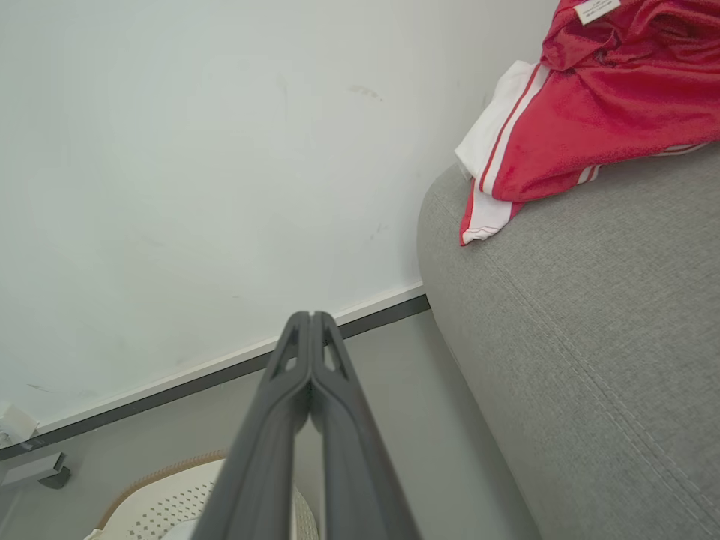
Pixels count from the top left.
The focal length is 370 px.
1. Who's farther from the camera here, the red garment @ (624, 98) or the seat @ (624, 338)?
the red garment
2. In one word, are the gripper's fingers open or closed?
Closed
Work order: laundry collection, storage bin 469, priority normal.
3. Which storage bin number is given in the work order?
Bin 469
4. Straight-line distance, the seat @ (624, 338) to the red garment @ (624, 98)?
about 190 mm
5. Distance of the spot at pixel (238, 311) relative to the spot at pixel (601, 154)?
about 627 mm
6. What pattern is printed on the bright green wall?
The wall is plain white, not green.
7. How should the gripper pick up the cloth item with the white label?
Pinch a loose fold of the fabric gently and lift it slowly so that it does not snag.
